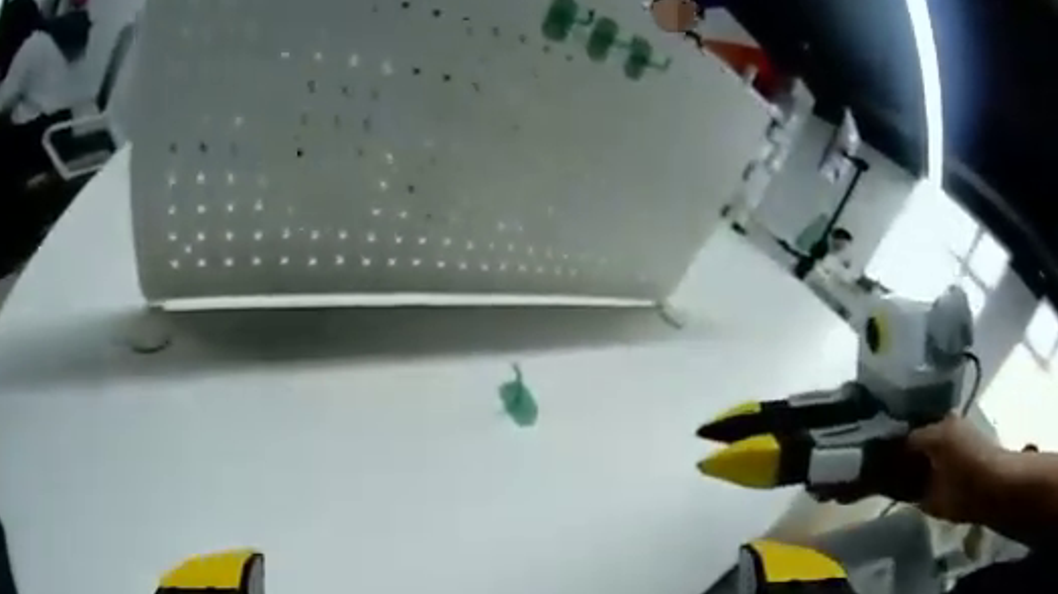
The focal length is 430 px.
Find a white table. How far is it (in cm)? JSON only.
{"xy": [310, 485], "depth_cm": 25.6}
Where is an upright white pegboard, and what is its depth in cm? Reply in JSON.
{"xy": [391, 122], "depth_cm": 29.9}
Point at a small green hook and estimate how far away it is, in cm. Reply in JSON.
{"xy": [516, 399], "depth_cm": 38.1}
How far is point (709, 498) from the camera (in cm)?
37.2
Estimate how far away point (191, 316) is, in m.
0.319
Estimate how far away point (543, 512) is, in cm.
30.5
